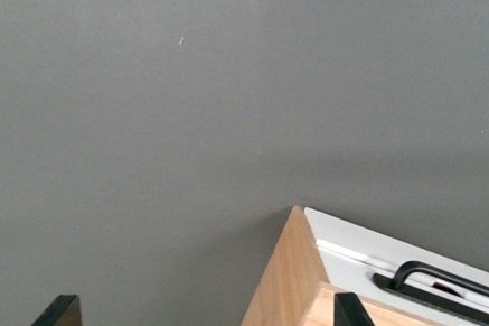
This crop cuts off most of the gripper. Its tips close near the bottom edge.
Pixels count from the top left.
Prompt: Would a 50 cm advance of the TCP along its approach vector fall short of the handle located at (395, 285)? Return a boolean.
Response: false

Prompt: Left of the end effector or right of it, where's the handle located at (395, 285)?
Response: right

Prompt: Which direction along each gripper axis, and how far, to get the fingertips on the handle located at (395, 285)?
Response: right 16.5 cm, then down 8.3 cm, then forward 25.0 cm

